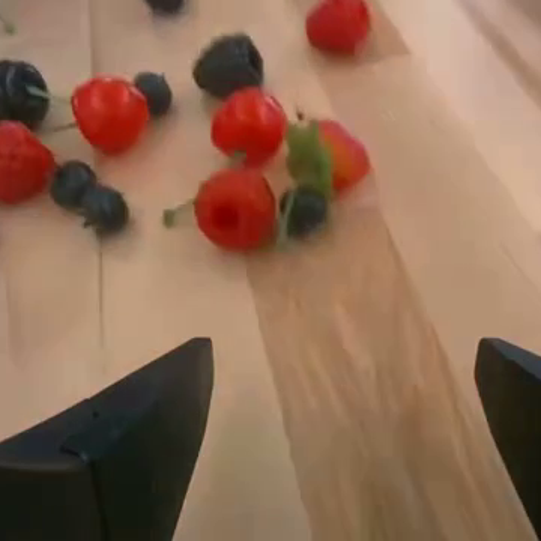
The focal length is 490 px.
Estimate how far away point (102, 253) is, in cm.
15.0
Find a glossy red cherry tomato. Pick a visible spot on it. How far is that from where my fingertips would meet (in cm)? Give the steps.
Where the fingertips would meet: pixel (354, 360), depth ≈ 11.0 cm
Glossy red cherry tomato: pixel (111, 111), depth ≈ 16.3 cm
Ahead = object depth - fingertip depth = 16.3 - 11.0 = 5.3 cm
Right of the fingertips ≈ -7.7 cm
Down from the fingertips ≈ -7.4 cm
Straight-line distance = √(ahead² + right² + down²) = √(5.3² + (-7.7)² + (-7.4)²) = 11.9 cm
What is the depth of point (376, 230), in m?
0.153
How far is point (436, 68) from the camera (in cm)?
19.8
